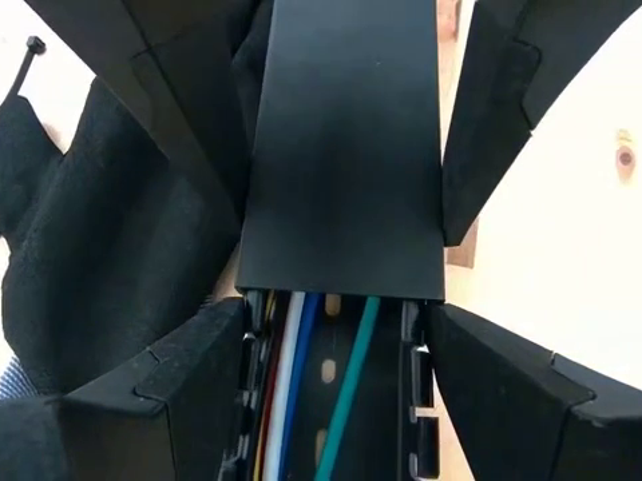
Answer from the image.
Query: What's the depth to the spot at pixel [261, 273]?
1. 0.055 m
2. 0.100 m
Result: 2.
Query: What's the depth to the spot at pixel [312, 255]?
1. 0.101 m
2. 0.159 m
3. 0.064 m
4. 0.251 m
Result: 1.
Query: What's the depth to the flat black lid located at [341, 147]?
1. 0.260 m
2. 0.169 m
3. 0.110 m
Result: 3.
